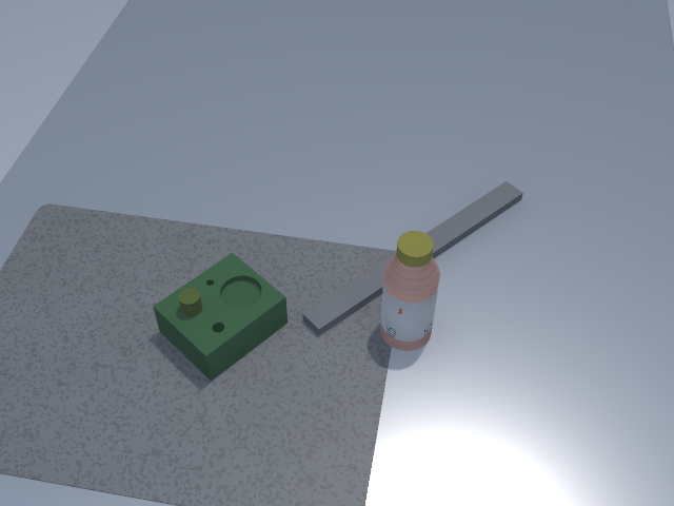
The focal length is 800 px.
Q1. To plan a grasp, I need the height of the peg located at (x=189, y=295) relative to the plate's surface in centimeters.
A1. 1.8

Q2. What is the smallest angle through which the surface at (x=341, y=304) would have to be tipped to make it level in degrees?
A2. 0

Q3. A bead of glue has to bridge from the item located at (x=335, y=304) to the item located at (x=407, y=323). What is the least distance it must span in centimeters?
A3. 2.3

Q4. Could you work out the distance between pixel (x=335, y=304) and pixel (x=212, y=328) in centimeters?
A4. 12.3

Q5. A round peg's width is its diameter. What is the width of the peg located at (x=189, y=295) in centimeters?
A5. 1.9

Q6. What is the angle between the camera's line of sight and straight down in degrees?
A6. 42

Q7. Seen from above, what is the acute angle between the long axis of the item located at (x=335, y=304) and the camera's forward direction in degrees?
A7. 50

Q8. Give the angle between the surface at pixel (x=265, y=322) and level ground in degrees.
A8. 90

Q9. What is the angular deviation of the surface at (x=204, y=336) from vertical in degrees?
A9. 90

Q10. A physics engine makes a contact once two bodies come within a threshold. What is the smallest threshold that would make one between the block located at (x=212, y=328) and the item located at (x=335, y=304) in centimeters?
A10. 1.5

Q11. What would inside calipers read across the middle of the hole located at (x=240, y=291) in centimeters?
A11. 3.8

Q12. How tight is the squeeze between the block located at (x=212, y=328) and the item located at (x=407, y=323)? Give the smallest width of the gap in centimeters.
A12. 8.8

